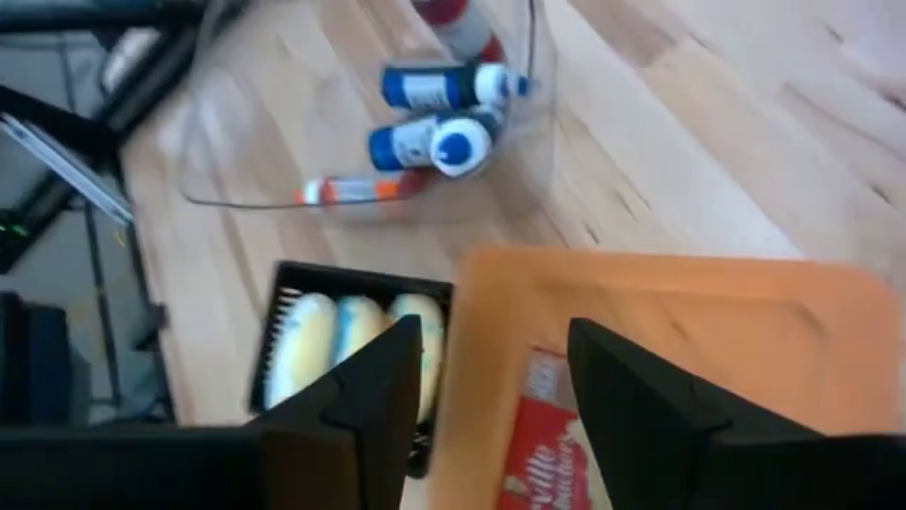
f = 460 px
**If a vertical line swept across the image from right to left, which would it hit last: the blue cap at [385, 160] or the red popcorn packet at [552, 473]?**
the blue cap

**Treated as a south-up map, would the red popcorn packet at [552, 473] lie to the north of the small bottle at [460, 85]?**
yes

**If the aim is to nudge the blue cap at [385, 160] so it ends up nearer the red popcorn packet at [552, 473], should the gripper contact the blue cap at [385, 160] on its left or right side from the camera's perspective?**
left

